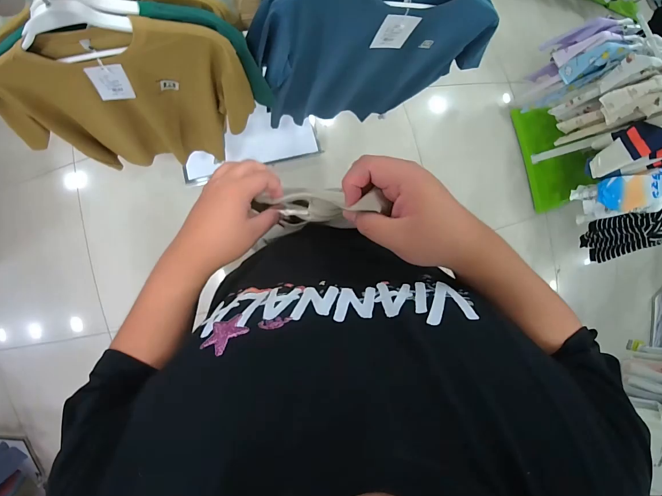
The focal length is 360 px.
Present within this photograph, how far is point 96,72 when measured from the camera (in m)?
0.433

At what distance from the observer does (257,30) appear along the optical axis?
1.696 feet

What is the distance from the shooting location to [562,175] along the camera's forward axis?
1880 millimetres

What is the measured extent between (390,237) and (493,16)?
0.589m

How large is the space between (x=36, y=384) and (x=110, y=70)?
1.747 m

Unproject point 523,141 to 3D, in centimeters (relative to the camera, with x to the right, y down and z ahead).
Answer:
(119.8, -61.9, 186.6)

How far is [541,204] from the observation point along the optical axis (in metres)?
1.884

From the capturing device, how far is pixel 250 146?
146.6cm

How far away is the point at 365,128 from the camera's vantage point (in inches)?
65.12

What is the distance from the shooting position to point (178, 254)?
342mm

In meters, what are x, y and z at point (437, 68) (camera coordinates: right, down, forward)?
(0.281, -0.442, 0.782)

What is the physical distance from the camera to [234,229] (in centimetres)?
36.1

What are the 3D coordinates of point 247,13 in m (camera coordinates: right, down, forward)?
(-0.164, -0.494, 0.609)

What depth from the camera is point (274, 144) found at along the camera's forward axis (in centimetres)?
149.4

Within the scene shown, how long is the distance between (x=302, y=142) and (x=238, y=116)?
89.4 centimetres

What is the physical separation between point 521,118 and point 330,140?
3.758ft

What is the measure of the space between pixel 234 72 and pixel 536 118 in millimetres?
1798
